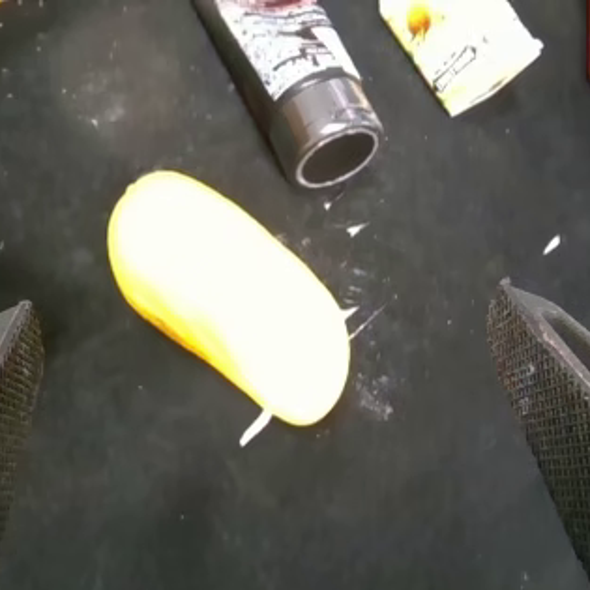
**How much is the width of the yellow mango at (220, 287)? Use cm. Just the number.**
5.5

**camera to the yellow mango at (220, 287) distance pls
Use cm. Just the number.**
23.0

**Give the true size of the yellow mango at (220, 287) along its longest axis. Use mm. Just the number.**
115

